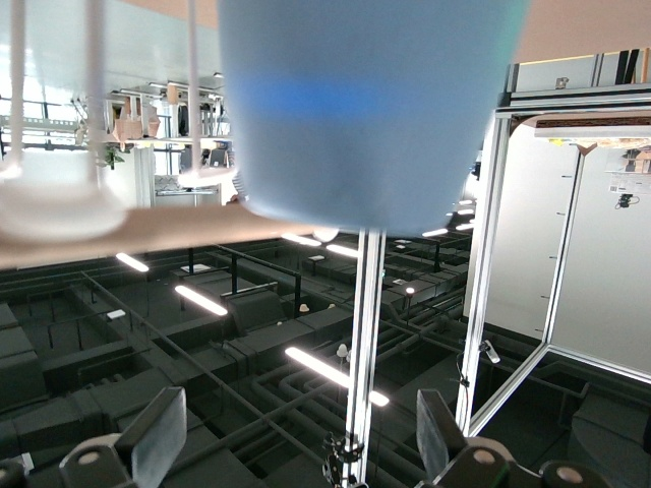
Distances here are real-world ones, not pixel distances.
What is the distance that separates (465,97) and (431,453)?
0.109 meters

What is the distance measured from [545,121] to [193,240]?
4.479ft

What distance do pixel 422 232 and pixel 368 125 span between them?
0.108ft

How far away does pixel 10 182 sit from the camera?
0.353 ft

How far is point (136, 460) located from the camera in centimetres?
11.3

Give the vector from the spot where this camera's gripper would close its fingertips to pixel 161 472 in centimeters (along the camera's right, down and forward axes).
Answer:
(-4.4, 1.1, -3.7)

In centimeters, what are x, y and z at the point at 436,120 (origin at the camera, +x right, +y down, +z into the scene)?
(2.7, -3.2, 9.7)

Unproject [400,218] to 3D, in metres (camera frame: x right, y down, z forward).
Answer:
(0.019, -0.008, 0.105)

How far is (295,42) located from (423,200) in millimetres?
51

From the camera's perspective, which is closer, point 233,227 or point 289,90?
point 289,90

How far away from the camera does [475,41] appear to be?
0.093 meters

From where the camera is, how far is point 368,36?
90 mm

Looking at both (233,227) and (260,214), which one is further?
(233,227)

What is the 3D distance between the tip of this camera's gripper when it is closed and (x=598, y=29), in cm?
49.6

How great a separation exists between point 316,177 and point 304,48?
31 millimetres

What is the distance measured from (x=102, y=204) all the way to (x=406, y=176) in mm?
88

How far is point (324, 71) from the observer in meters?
0.094

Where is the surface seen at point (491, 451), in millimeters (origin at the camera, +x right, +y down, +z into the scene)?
(44, 55, 105)

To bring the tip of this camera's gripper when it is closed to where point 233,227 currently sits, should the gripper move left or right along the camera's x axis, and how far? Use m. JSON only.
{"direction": "left", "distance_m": 0.024}

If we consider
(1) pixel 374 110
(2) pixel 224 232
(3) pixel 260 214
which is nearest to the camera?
(1) pixel 374 110

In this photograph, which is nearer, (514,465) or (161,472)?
(514,465)

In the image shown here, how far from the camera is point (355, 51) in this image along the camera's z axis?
0.092 meters

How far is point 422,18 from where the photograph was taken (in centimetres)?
8.9

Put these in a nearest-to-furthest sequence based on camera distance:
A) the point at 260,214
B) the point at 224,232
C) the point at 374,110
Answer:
1. the point at 374,110
2. the point at 260,214
3. the point at 224,232

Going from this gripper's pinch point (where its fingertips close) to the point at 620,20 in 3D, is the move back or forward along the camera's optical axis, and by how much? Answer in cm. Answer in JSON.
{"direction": "forward", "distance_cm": 23.2}

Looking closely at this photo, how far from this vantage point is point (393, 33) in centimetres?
9.0

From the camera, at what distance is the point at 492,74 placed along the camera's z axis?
98 mm
